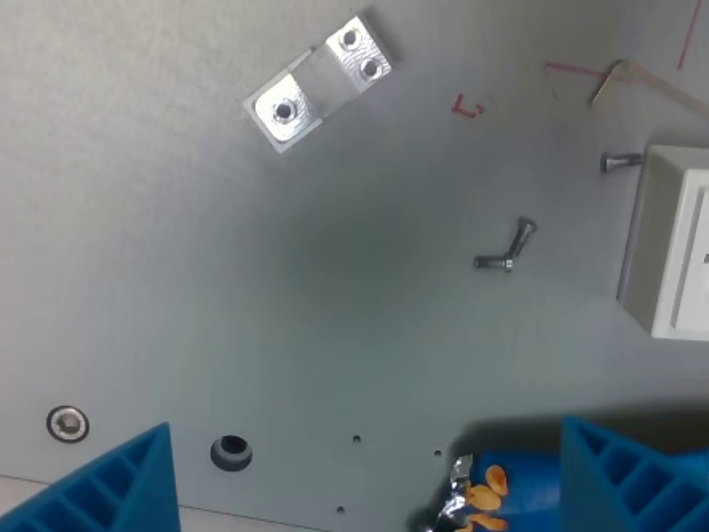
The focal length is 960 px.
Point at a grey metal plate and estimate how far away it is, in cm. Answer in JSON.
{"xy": [163, 254], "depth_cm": 39.1}
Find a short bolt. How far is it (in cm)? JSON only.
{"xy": [620, 162], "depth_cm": 37.6}
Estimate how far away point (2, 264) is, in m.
0.393
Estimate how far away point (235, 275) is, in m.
0.395
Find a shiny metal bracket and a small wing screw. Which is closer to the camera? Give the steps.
Shiny metal bracket: pixel (320, 82), depth ≈ 34.5 cm
Small wing screw: pixel (521, 238), depth ≈ 38.6 cm
Compare the depths: 34.5 < 38.6
Answer: shiny metal bracket
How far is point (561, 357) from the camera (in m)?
0.411
